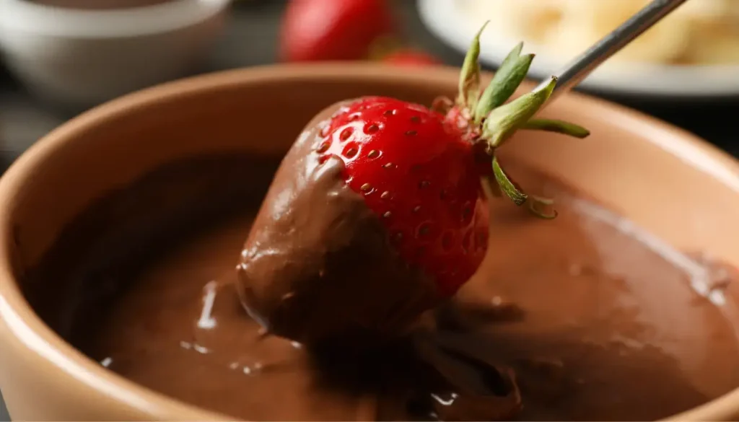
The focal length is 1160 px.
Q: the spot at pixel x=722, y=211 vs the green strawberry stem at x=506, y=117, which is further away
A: spot at pixel x=722, y=211
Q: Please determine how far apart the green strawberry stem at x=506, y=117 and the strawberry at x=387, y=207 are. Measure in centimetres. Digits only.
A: 1.9
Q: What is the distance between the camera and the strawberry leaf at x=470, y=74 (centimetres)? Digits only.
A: 15.6
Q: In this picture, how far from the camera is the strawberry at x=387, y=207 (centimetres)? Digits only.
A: 14.8
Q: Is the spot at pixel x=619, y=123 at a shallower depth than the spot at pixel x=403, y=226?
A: no
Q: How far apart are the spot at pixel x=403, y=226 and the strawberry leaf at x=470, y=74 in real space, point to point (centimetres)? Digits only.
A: 2.4
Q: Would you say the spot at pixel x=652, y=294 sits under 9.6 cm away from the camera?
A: no
